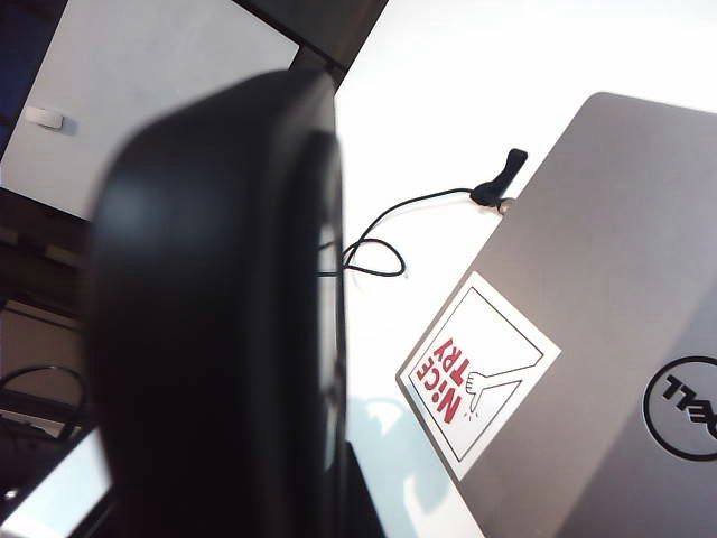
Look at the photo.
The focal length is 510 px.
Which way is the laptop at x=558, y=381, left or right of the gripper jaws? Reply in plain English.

Right, judging by the image.

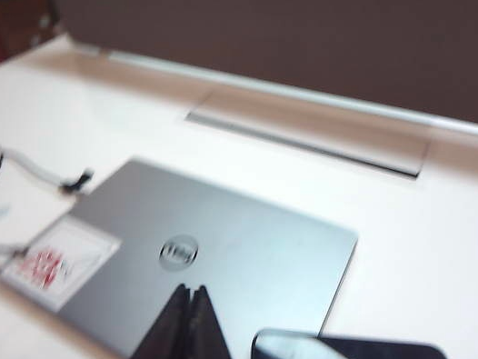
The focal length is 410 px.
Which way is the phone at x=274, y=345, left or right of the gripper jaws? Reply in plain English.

Right, judging by the image.

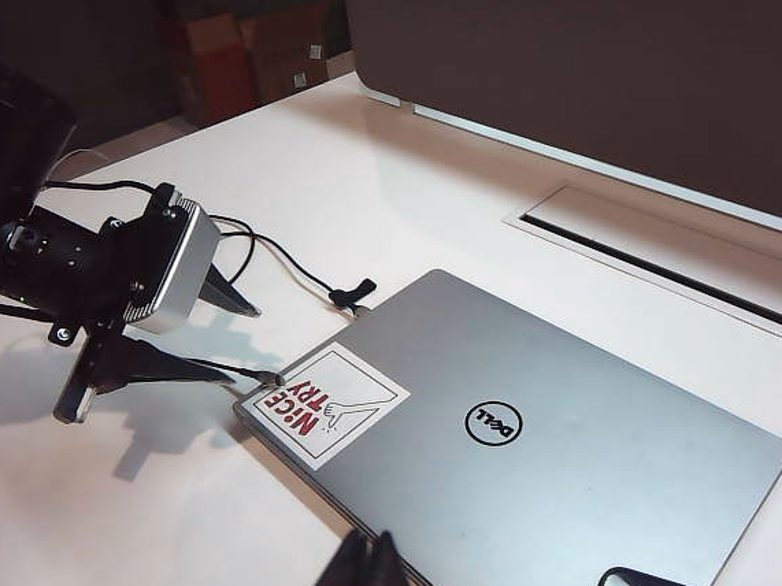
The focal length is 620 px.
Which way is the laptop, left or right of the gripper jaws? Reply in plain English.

Right, judging by the image.

